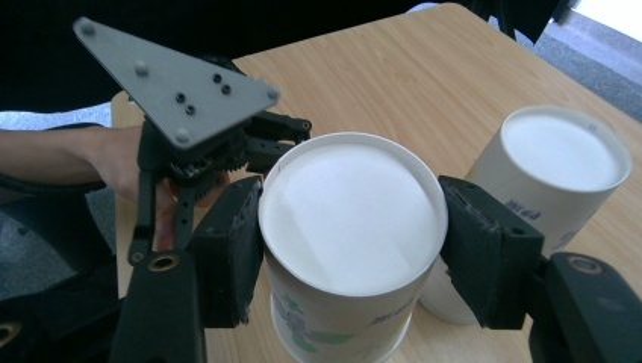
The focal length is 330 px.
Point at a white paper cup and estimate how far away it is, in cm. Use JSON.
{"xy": [353, 215], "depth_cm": 9.1}
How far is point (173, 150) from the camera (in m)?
0.189
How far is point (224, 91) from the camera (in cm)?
16.0
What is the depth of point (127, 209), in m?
0.359
